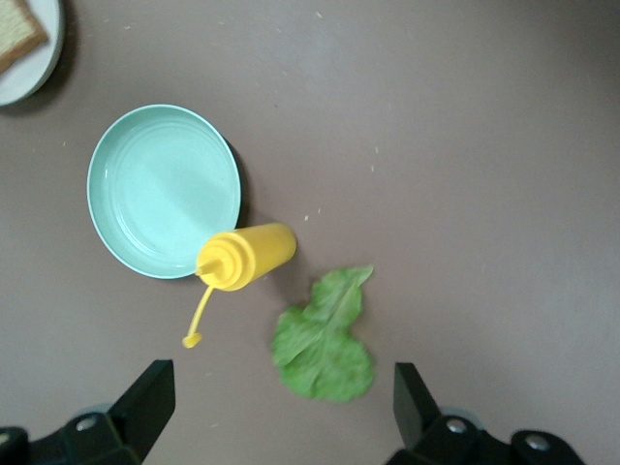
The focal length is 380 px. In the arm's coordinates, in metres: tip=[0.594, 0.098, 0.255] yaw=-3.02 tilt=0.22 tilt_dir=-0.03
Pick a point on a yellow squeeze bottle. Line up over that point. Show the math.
Yellow squeeze bottle: at (235, 257)
Going straight down, the gripper lands at: (350, 269)
Error right in the image ~ -0.071 m
Error up in the image ~ 0.033 m
Image right, in the arm's axes = (cos(yaw), sin(yaw)) = (cos(-3.02), sin(-3.02)) = (-0.993, -0.121)
Image up, in the arm's axes = (-sin(yaw), cos(yaw)) = (0.121, -0.993)
Move = error right * image right + error up * image up = -0.071 * (-0.993, -0.121) + 0.033 * (0.121, -0.993) = (0.074, -0.024) m
New position = tip + move = (0.594, 0.098) + (0.074, -0.024) = (0.668, 0.074) m
Length of the move = sqrt(0.074**2 + (-0.024)**2) = 0.078 m
Already lined up (within 0.02 m)? 0.078 >= 0.02, so no
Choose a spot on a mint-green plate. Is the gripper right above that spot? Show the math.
Mint-green plate: at (165, 186)
Going straight down, the gripper lands at: (350, 269)
Error right in the image ~ -0.220 m
Error up in the image ~ 0.095 m
Image right, in the arm's axes = (cos(yaw), sin(yaw)) = (cos(-3.02), sin(-3.02)) = (-0.993, -0.121)
Image up, in the arm's axes = (-sin(yaw), cos(yaw)) = (0.121, -0.993)
Move = error right * image right + error up * image up = -0.220 * (-0.993, -0.121) + 0.095 * (0.121, -0.993) = (0.230, -0.068) m
New position = tip + move = (0.594, 0.098) + (0.230, -0.068) = (0.824, 0.030) m
Length of the move = sqrt(0.230**2 + (-0.068)**2) = 0.240 m
Lined up (within 0.02 m)? 0.240 >= 0.02, so no
